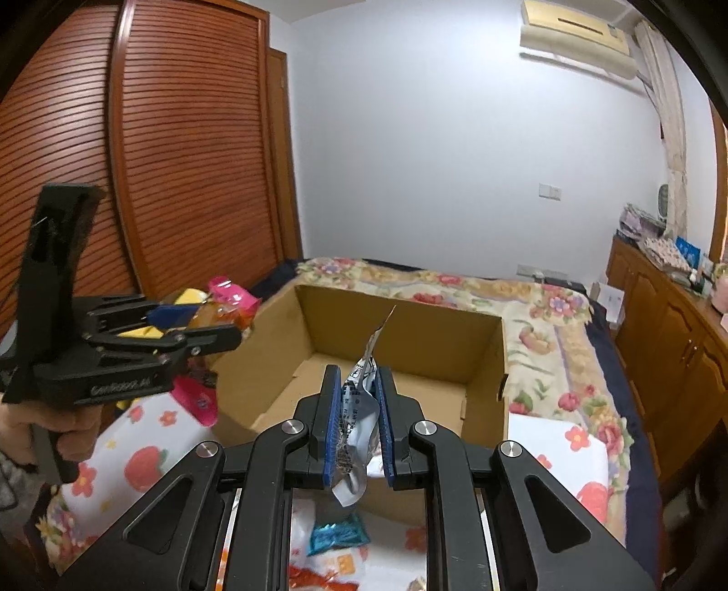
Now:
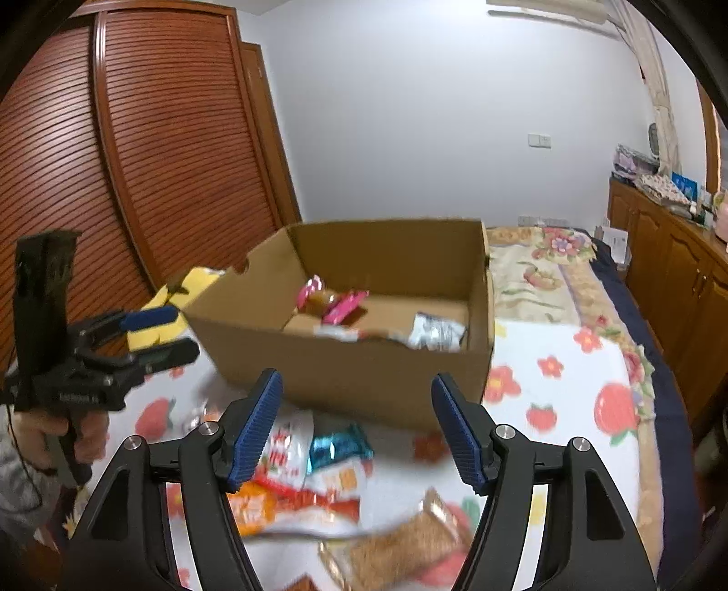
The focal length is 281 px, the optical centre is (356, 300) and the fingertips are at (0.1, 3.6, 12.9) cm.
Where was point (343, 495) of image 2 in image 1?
[341, 578]
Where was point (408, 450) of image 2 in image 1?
[402, 539]
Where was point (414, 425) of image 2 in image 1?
[408, 519]
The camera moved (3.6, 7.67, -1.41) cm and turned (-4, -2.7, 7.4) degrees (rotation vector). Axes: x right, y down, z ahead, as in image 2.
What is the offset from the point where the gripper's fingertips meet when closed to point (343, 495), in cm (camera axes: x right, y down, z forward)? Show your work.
Same point in image 1: (341, 578)
Lens distortion: too large to triangulate
Depth ≈ 18.5 cm
Right of the camera ≈ -1.1 cm
Down from the camera ≈ 15.6 cm
Offset = (right, down, depth) - fingertips = (-1.1, 15.6, 18.5) - (0.1, 3.6, 12.9) = (-1.2, 12.0, 5.6) cm
Between the fingers? no
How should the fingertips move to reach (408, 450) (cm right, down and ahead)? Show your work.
Same point in image 1: (402, 539)
Lens distortion: too large to triangulate
Depth ≈ 22.5 cm
Right of the camera ≈ 4.7 cm
Down from the camera ≈ 13.6 cm
Offset = (right, down, depth) - fingertips = (4.7, 13.6, 22.5) - (0.1, 3.6, 12.9) = (4.6, 10.0, 9.6) cm
Between the fingers? no
